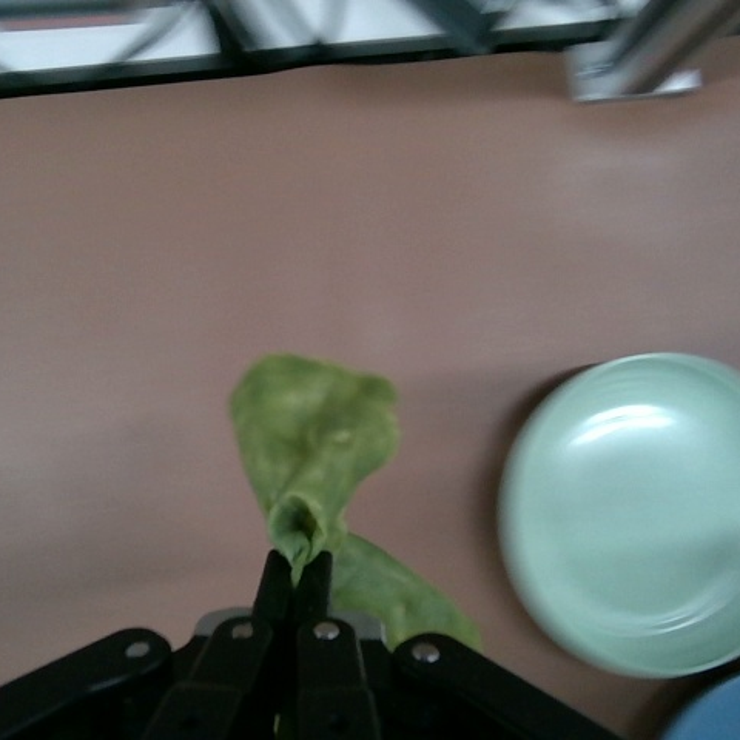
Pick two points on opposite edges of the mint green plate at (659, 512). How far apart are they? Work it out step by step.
Physical span ≈ 19.6 cm
Opposite edges: (654, 353), (654, 677)
Apparent span = 677 - 353 = 324 px
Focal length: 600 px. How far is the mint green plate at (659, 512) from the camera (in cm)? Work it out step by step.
Depth = focal length × physical span / apparent span = 600 × 19.6 / 324 = 36.3 cm
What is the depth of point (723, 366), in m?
0.398
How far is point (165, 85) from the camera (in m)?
0.385
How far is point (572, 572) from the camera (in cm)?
36.5
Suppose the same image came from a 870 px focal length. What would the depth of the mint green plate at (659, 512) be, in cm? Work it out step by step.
Depth = focal length × physical span / apparent span = 870 × 19.6 / 324 = 52.6 cm
